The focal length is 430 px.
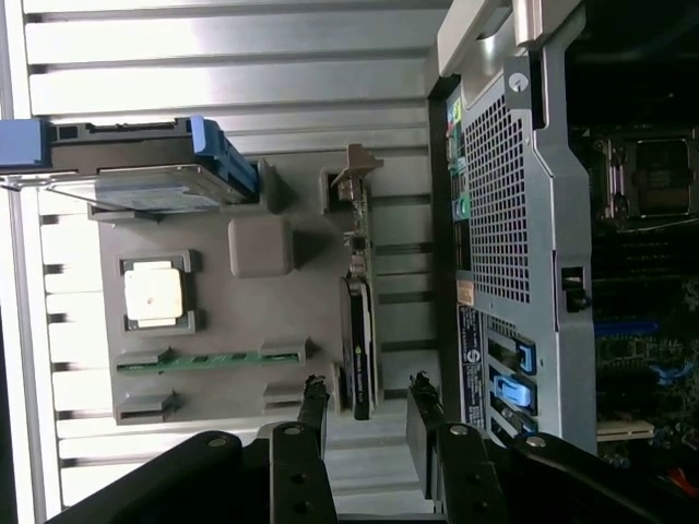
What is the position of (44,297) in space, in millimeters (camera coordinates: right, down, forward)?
(-245, 25, 342)

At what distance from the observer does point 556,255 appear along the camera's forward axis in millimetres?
184

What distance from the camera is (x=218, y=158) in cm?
20.6

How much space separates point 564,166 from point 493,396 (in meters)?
0.199

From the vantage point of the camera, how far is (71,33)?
339mm

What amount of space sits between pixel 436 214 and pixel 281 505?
0.928ft

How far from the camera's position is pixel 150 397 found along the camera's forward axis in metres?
0.331

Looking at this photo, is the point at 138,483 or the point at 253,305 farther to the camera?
the point at 253,305

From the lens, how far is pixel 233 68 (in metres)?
0.342

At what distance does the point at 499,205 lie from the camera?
24.3 cm

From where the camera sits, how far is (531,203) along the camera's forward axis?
0.203 meters

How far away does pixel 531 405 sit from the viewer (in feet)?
0.690

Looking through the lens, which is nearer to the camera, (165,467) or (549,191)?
(165,467)

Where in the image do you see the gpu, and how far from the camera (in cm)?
(359,340), 27.0 cm

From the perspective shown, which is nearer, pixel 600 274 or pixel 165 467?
pixel 165 467

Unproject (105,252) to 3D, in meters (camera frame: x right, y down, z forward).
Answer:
(-0.192, -0.011, 0.336)

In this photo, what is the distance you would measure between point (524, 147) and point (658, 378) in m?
0.252

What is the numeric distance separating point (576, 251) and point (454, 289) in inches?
6.04
